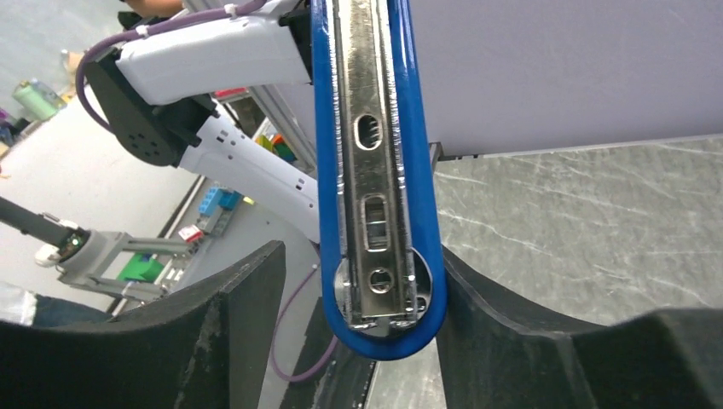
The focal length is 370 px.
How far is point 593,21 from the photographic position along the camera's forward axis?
48.2 centimetres

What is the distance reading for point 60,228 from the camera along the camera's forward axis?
88.0 cm

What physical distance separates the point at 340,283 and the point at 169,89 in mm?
312

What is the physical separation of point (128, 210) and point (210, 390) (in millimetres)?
2618

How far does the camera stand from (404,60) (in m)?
0.113

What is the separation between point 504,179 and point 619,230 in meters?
0.185

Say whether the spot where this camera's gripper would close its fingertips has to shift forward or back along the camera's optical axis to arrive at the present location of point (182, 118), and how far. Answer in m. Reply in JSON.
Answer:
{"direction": "forward", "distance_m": 0.221}

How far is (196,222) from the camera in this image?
0.849m

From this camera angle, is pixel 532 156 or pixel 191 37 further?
pixel 532 156

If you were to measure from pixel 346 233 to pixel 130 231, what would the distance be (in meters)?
2.614

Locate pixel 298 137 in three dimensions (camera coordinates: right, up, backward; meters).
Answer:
(-0.154, 0.145, -0.824)

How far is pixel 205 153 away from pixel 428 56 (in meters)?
0.383

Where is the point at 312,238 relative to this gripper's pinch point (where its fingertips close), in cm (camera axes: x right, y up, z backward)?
(-6.7, -2.8, -33.6)

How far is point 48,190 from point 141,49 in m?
2.233

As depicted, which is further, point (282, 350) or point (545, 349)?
point (282, 350)

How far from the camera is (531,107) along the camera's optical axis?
0.607 meters

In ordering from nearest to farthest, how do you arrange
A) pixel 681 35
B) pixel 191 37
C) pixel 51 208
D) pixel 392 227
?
pixel 392 227 → pixel 191 37 → pixel 681 35 → pixel 51 208

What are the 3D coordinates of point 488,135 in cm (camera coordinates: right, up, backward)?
(22.1, 12.4, -67.5)

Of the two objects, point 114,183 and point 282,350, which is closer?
point 282,350

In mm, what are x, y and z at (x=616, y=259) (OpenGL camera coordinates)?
(309, -70, -455)

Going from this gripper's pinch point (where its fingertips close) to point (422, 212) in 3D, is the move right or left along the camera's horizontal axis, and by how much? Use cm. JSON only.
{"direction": "right", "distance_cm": 2.1}

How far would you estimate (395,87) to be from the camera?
4.25 inches

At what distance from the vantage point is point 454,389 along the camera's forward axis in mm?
102

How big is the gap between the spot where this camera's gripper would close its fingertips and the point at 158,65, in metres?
0.274

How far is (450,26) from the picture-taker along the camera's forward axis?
1.786ft

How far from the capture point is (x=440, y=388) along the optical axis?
1.451ft

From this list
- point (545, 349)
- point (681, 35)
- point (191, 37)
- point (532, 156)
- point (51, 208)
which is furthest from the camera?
point (51, 208)
